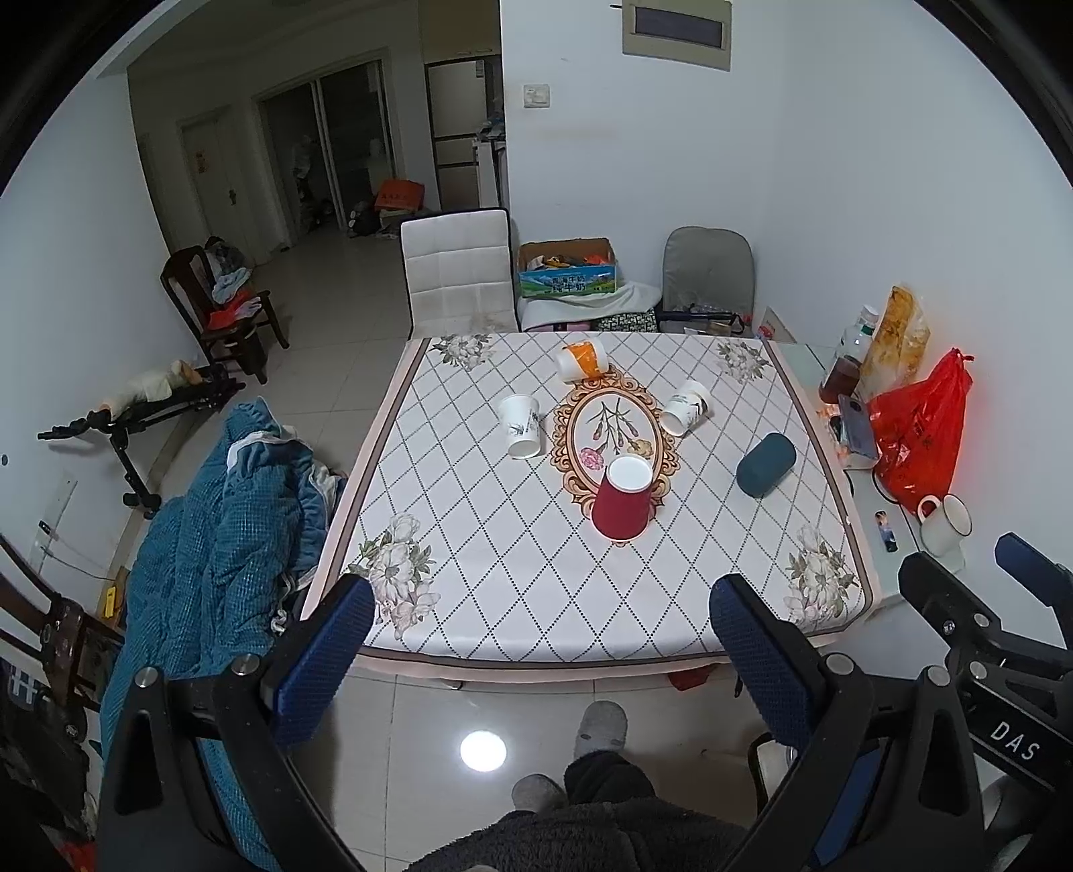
If a laser pointer's dot moved from the dark teal cup near (765, 463) to the orange cup near (581, 360) on a screen displaying this picture, would it travel left or right?
=> left
A scanner reads this picture one horizontal line at a time, beginning with the bottom line. Which of the red cup near (622, 500) or the orange cup near (581, 360) does it reach first?
=> the red cup
Which way would a fan aimed from the white floral cup near (520, 426) at the dark teal cup near (765, 463) push the air, right or left as seen by the camera?
=> right
Rotate this image 180 degrees: would the orange cup near (581, 360) then appear lower than the red cup near (622, 500)?
=> yes
